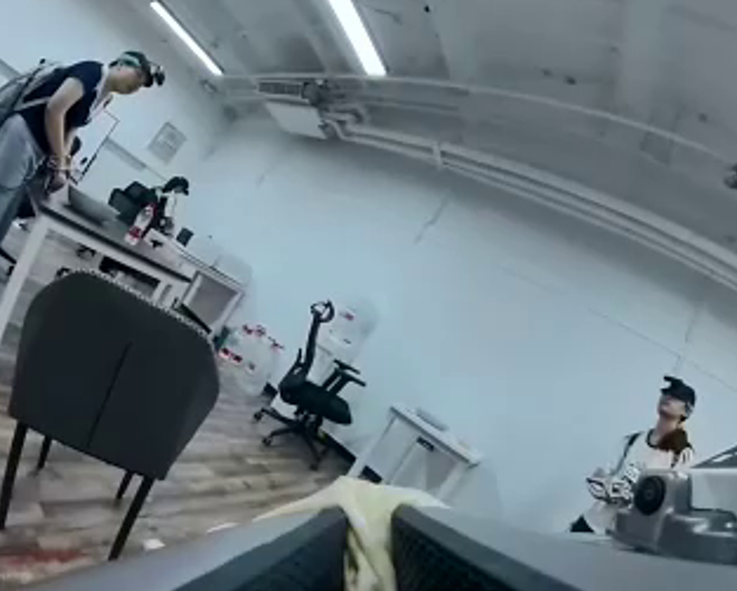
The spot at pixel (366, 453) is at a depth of 1.89 m.
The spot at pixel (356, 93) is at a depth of 3.77 m.
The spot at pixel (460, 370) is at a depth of 2.71 m.
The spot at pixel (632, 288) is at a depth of 2.45 m.
